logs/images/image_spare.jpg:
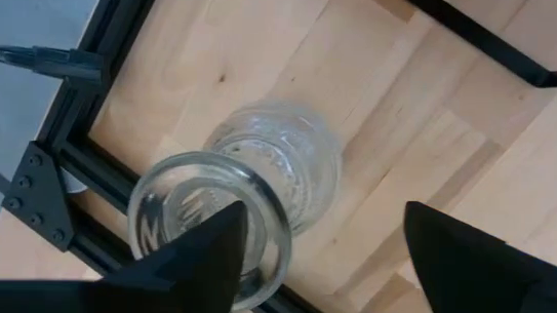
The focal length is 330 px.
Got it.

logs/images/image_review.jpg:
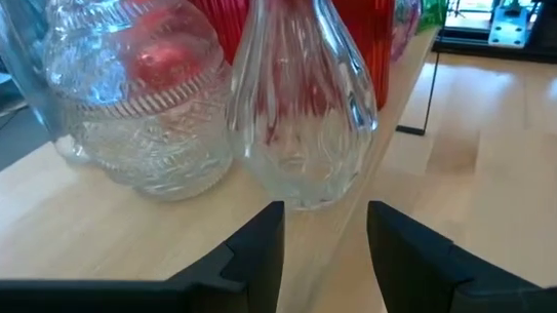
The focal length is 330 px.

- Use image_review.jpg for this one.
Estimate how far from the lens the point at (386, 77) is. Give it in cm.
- 18.8 cm
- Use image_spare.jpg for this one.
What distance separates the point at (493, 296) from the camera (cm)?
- 6.3 cm
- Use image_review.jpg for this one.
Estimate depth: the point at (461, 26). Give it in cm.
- 58.2 cm
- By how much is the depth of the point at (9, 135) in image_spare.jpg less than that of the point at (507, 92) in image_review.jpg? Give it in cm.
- 17.0 cm
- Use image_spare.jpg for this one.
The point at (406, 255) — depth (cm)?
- 22.0 cm
